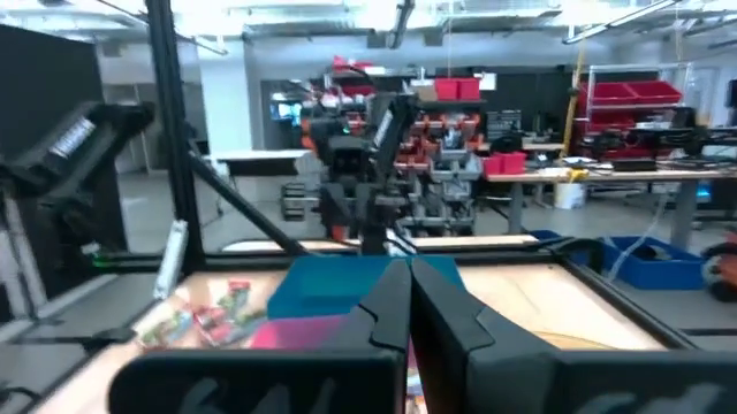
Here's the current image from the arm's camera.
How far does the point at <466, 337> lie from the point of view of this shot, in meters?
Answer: 0.06 m
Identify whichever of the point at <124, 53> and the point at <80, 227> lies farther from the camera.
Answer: the point at <124, 53>
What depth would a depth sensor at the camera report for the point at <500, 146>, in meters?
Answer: 3.30 m
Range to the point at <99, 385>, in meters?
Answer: 0.42 m
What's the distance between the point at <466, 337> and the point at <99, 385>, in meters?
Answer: 0.51 m
